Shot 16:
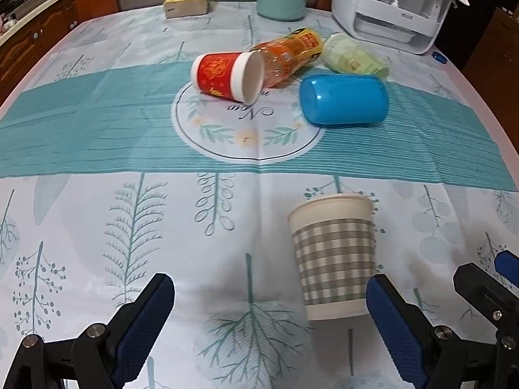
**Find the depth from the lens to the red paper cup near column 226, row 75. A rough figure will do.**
The camera is separated from the red paper cup near column 226, row 75 by 0.27 m.

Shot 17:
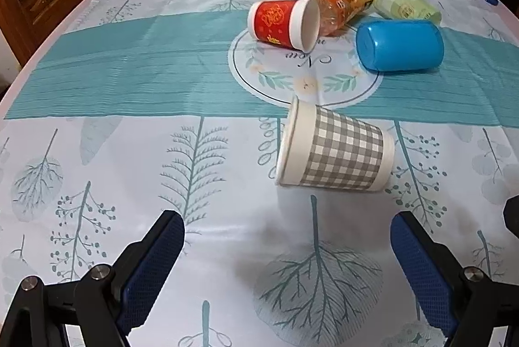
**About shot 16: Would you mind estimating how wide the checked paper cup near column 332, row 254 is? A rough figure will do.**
The true width of the checked paper cup near column 332, row 254 is 0.06 m.

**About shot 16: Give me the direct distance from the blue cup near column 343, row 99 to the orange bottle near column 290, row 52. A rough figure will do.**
As the crow flies, the blue cup near column 343, row 99 to the orange bottle near column 290, row 52 is 0.11 m.

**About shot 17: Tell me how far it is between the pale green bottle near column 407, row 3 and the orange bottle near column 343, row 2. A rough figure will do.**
The orange bottle near column 343, row 2 lies at a distance from the pale green bottle near column 407, row 3 of about 0.11 m.

